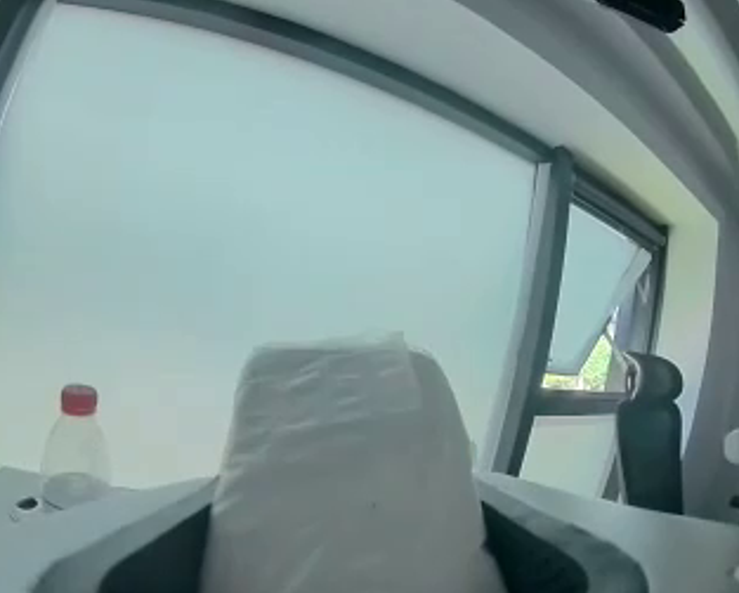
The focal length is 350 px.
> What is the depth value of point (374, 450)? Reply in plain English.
The camera sees point (374, 450) at a depth of 0.082 meters.
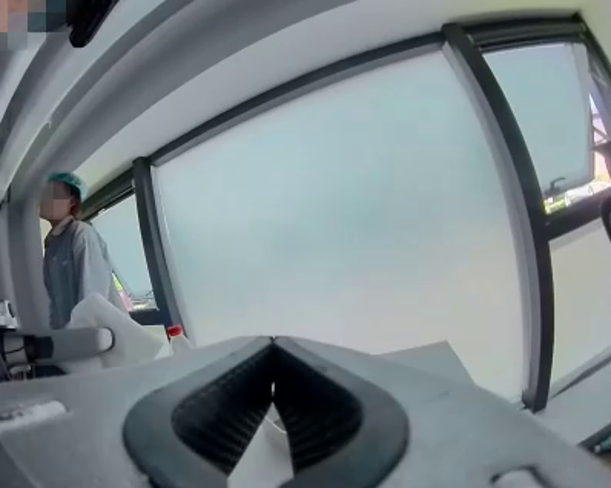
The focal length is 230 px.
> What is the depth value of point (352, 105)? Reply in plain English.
The camera sees point (352, 105) at a depth of 0.893 meters.
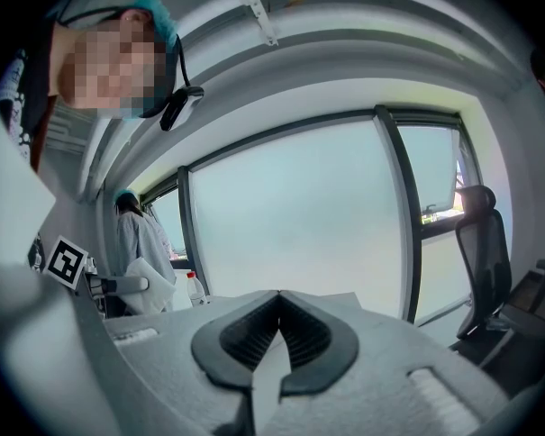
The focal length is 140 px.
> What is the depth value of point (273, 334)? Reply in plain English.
The camera sees point (273, 334) at a depth of 0.091 meters.
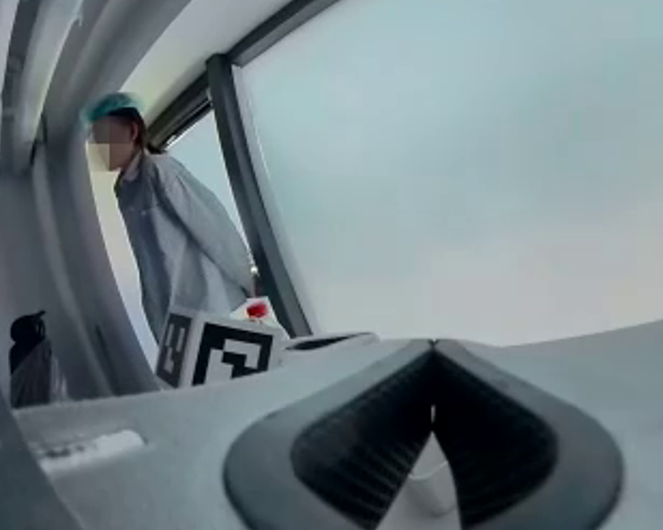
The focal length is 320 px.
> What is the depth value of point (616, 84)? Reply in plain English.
The camera sees point (616, 84) at a depth of 0.476 meters.
